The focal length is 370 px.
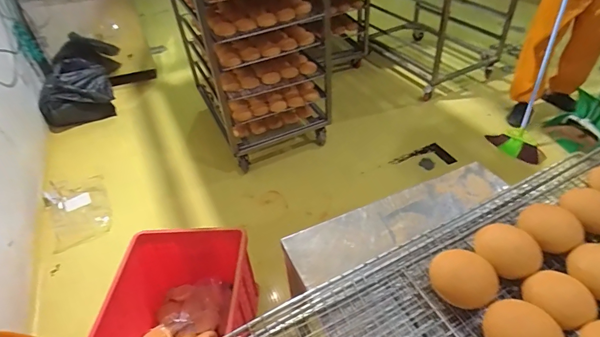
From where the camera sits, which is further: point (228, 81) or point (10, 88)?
point (10, 88)

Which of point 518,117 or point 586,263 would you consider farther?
point 518,117

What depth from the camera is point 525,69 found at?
2.11 m

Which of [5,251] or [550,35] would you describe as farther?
[550,35]

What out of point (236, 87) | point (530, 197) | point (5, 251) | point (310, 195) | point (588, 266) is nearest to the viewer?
point (588, 266)

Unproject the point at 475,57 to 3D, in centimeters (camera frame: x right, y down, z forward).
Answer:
(123.4, -77.8, 260.0)

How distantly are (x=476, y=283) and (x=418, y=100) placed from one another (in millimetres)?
2138

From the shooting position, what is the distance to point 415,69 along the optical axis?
2608 mm

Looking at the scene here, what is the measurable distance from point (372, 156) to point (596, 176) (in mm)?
1488

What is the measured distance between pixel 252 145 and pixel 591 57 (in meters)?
2.06

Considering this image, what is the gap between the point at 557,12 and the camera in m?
1.88

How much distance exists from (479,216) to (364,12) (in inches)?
91.79

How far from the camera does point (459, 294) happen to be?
22.77 inches

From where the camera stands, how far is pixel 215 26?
1.70 metres

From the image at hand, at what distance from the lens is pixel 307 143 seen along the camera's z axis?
92.35 inches

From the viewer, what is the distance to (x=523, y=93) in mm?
2179

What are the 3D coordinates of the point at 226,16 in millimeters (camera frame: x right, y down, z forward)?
(-360, -744, 1814)

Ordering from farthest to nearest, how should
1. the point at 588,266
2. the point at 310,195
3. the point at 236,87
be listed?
the point at 310,195
the point at 236,87
the point at 588,266

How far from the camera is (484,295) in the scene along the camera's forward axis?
0.57 meters

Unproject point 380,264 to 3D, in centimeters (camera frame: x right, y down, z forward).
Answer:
(14.4, 17.2, 65.9)

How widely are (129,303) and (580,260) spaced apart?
138.4cm

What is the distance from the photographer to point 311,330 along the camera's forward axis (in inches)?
22.64

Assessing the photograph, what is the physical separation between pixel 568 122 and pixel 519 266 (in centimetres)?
203.9
